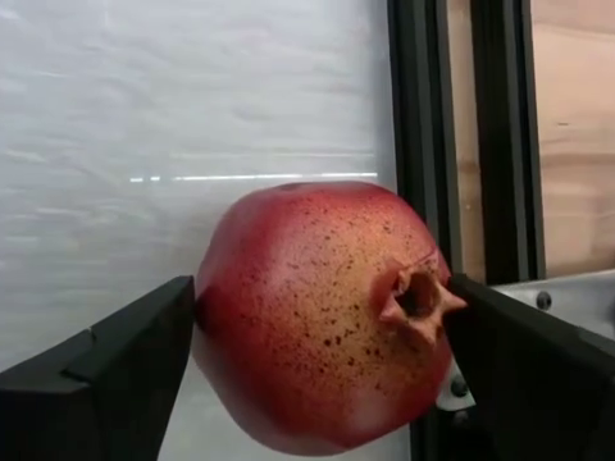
Taking x as the pixel column, increasing rightward, which object would argmin over x return: the red speckled pomegranate at (x=318, y=319) or the crown at (x=414, y=297)?

The red speckled pomegranate.

Along the camera's left-right direction, which way would the crown at (x=414, y=297) have to move to get farther from the red speckled pomegranate at (x=318, y=319): left or right?

Right.

